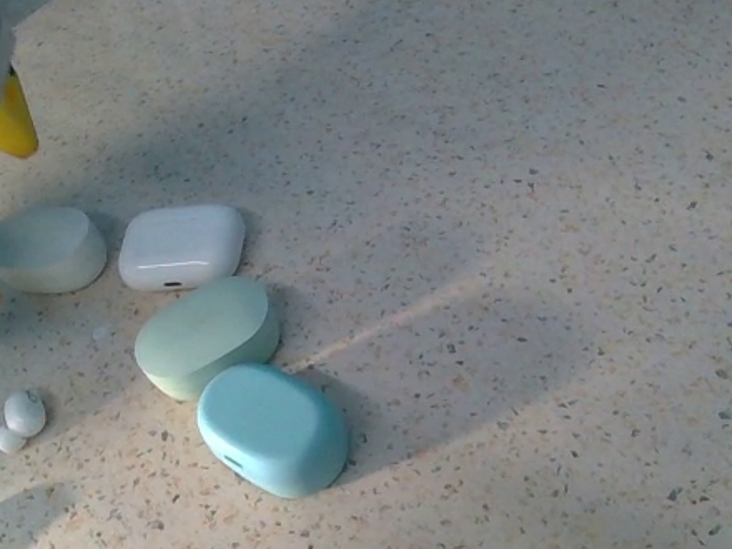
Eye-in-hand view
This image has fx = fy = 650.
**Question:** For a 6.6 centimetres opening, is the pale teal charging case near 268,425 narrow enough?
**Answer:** Yes

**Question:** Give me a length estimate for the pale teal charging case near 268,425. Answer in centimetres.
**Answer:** 5.9 centimetres

